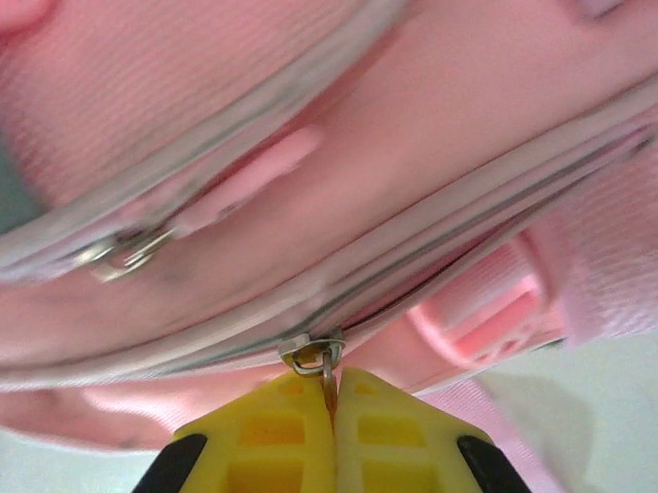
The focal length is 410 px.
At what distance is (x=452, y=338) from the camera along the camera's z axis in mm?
113

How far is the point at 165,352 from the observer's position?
9.1 cm

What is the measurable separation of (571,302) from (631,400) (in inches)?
3.88

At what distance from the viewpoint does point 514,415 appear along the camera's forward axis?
6.85 inches

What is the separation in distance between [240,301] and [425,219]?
0.147ft

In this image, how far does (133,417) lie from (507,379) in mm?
146

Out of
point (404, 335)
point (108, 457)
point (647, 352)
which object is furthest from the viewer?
point (108, 457)

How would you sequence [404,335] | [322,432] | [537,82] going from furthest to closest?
[404,335], [537,82], [322,432]

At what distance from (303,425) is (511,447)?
0.15 metres

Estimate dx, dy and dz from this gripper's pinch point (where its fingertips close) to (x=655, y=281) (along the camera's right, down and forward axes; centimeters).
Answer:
(7.8, -2.5, 0.3)

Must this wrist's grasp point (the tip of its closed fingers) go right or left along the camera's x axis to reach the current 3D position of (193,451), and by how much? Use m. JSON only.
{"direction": "left", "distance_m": 0.021}

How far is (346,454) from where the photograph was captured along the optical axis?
0.194 feet

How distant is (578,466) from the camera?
172 mm

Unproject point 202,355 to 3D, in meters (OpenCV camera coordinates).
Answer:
(-0.029, 0.025, 0.093)

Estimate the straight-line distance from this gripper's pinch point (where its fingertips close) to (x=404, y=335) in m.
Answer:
0.04

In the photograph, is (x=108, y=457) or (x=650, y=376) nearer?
(x=650, y=376)

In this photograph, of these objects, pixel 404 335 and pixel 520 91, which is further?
pixel 404 335

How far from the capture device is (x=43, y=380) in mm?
94

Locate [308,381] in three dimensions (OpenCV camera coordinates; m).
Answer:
(-0.004, 0.028, 0.084)

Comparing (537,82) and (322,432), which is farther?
(537,82)

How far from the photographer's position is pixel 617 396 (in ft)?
0.55

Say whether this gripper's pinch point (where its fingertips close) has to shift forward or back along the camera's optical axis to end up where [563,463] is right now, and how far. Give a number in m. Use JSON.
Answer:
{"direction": "forward", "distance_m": 0.079}

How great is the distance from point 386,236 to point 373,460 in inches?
1.73

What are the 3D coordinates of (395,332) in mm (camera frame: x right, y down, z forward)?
(21, 27, 125)

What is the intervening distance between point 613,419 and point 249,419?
170 mm

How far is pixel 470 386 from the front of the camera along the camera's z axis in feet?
0.57

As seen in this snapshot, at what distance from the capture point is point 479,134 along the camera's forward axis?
0.09 metres
